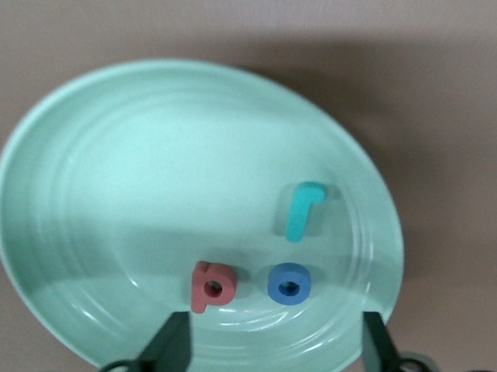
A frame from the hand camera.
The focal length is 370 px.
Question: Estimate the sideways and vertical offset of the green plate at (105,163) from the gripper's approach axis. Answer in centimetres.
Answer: 9 centimetres to the left, 7 centimetres up

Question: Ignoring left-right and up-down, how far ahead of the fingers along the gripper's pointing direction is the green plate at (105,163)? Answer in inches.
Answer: 1 inch

